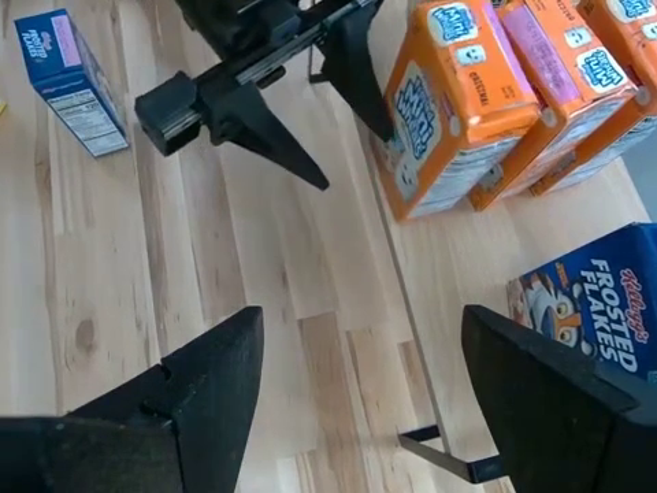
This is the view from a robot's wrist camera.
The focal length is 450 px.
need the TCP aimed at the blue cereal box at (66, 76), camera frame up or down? up
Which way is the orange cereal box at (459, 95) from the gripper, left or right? right
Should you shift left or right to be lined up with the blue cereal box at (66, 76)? left
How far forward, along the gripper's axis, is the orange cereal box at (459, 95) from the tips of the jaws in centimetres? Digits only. 11.8
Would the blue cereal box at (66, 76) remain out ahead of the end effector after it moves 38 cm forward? Nope.
